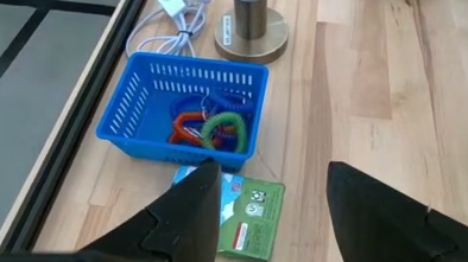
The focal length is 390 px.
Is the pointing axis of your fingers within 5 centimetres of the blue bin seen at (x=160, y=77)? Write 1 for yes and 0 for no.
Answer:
0
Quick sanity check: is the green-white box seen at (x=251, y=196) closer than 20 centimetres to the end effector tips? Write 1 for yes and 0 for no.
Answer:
0
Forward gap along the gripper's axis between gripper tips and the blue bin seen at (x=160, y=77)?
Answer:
33.4 centimetres
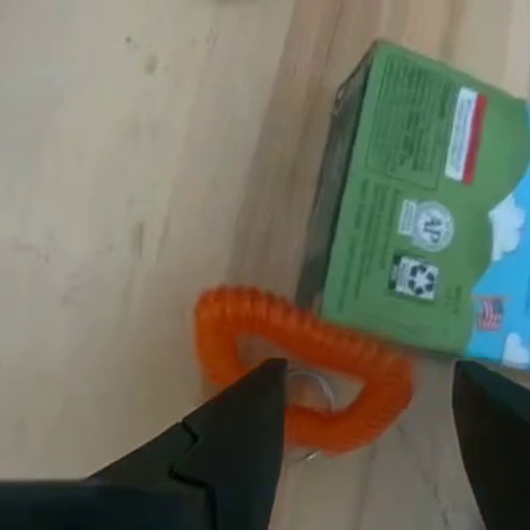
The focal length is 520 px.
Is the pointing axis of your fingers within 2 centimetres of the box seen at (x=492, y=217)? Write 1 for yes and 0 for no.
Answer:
0
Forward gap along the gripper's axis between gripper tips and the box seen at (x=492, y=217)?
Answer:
3.6 centimetres
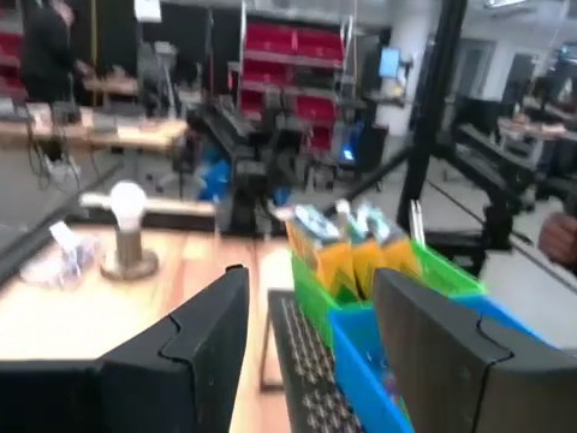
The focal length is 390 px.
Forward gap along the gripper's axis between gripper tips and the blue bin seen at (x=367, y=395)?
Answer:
9.8 centimetres
